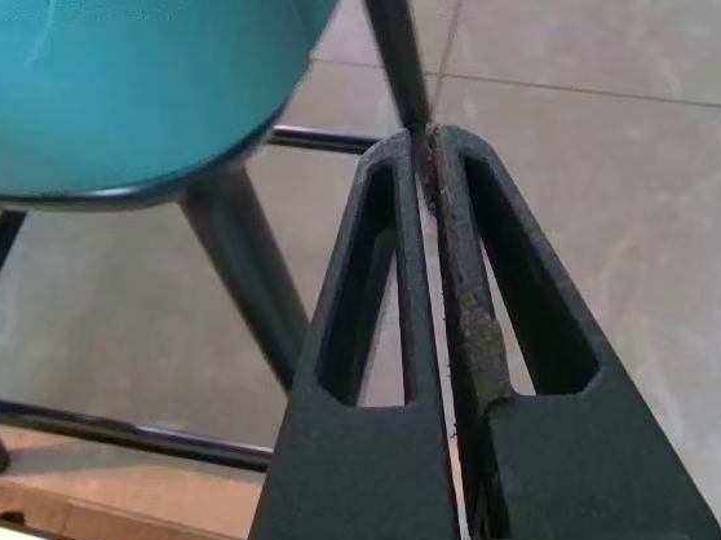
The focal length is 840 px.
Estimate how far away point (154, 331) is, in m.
0.91
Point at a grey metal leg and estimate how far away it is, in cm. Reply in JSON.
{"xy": [219, 203], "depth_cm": 41.8}
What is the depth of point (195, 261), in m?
0.96
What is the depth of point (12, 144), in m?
0.29
